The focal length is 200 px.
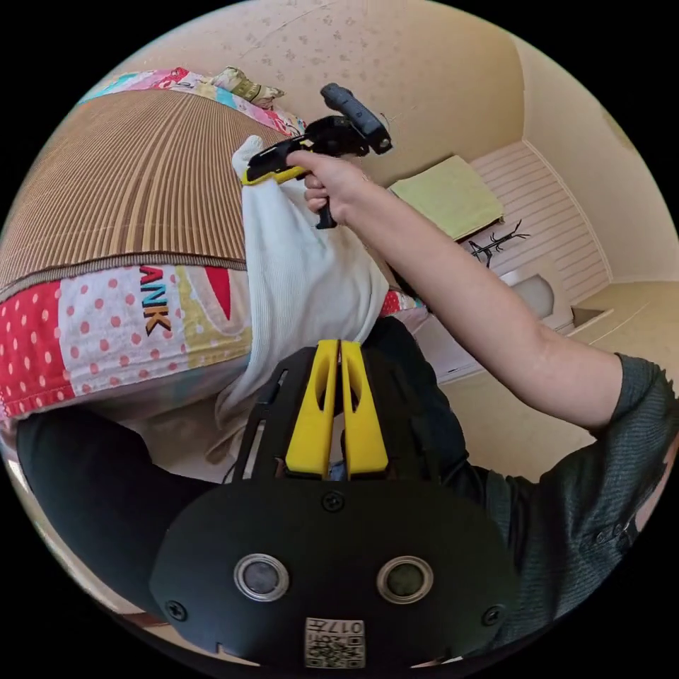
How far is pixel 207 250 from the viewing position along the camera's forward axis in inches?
7.75

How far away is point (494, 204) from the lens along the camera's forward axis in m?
1.56

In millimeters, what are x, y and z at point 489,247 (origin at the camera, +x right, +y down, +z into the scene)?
(1750, -1175, 1868)

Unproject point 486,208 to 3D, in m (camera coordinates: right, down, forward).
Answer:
(1.626, -1.557, 1.599)

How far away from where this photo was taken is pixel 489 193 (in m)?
1.53

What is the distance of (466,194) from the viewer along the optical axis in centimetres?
163.8

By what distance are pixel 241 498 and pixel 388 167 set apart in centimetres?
268.8

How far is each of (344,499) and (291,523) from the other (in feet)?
0.05

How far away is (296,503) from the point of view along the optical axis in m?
0.04

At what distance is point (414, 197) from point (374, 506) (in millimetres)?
2616

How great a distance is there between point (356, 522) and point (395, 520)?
1.1 centimetres

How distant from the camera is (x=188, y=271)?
0.18 meters

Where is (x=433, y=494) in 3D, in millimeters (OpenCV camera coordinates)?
(27, 44, 46)

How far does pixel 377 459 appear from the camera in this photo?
0.06 metres

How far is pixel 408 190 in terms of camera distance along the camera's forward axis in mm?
1847

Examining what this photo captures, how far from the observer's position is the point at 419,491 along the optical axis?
4.7 cm
